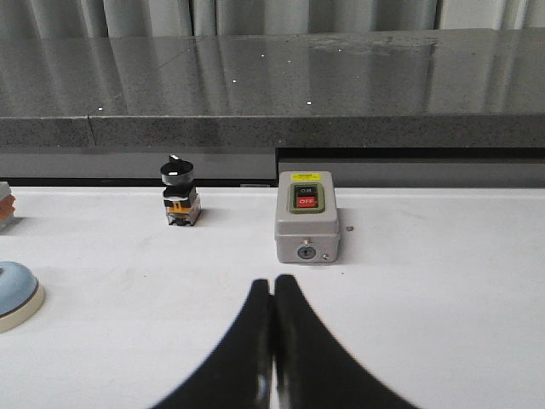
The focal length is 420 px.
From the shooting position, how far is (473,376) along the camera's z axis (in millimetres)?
287

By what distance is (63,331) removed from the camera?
1.105 ft

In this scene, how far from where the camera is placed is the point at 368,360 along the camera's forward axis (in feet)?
0.991

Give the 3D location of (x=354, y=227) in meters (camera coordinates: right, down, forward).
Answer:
(0.091, 0.035, 0.448)

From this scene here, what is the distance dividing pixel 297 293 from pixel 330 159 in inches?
16.91

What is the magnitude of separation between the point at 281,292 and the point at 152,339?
0.853 feet

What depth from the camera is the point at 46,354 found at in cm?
31.6

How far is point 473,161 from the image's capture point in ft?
1.634

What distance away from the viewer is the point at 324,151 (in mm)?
518

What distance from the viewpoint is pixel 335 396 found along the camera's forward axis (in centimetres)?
6.2

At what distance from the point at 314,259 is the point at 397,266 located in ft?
0.250

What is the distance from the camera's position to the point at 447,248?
41.0 cm

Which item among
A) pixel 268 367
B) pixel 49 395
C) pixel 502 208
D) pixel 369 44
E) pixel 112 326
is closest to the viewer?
pixel 268 367

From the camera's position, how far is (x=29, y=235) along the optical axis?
45.7 centimetres

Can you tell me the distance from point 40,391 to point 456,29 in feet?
3.466

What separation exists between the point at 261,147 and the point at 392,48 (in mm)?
452

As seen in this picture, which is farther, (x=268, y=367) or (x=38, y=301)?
(x=38, y=301)

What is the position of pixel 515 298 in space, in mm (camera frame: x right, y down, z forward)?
(202, 86, 348)

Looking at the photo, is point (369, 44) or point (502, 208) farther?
point (369, 44)

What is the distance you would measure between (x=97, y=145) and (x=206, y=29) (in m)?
0.632

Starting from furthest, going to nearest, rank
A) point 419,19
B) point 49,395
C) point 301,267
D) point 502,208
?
point 419,19 → point 502,208 → point 301,267 → point 49,395

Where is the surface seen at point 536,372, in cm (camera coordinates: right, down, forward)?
(18.2, 12.1, 28.6)
